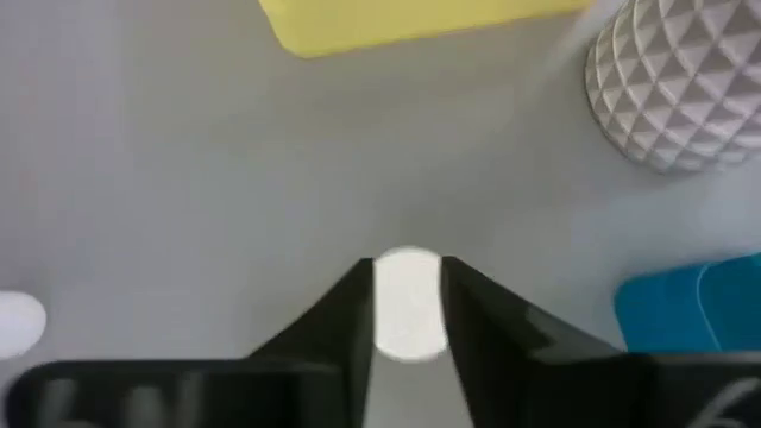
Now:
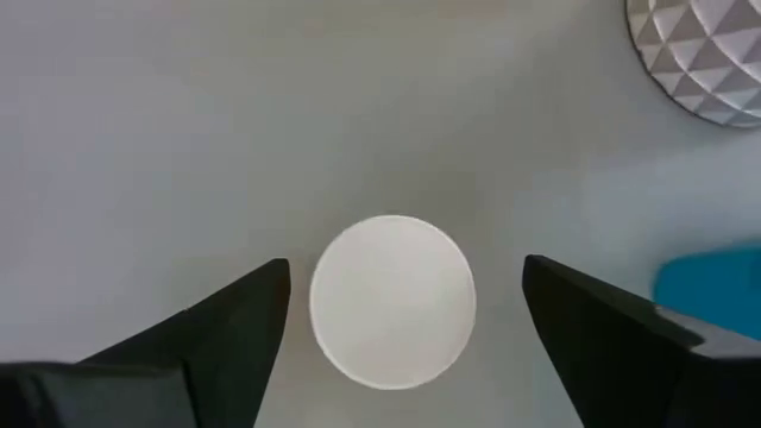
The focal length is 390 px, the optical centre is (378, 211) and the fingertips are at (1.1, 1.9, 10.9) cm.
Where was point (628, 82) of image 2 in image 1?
[589, 141]
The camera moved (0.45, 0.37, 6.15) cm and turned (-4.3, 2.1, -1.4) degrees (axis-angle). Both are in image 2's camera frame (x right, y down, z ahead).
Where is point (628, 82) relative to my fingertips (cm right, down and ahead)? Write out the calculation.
Same point in image 1: (589, 141)
Lens distortion: small
With the camera's turn undone = (589, 141) rotated by (4.3, -2.1, 1.4) degrees = (576, 117)
Disparity in x = 576 − 628 = -52 px
Pixels from centre = 576 − 378 = 198 px
Depth = (focal length × move right − pixels from centre × move ahead) / disparity = (390 × 0.45 − 198 × 6.15) / (-52) = (175.5 − 1217.7) / (-52) = -1042.2 / (-52) = 20.0 cm
Right of the camera ≈ 13.0 cm
Down from the camera ≈ -6.7 cm
Offset = (right, down, depth) − fingertips = (13.0, -6.7, 20.0) − (1.1, 1.9, 10.9) = (11.9, -8.6, 9.1) cm
Would closing now pinch that exact spot? no
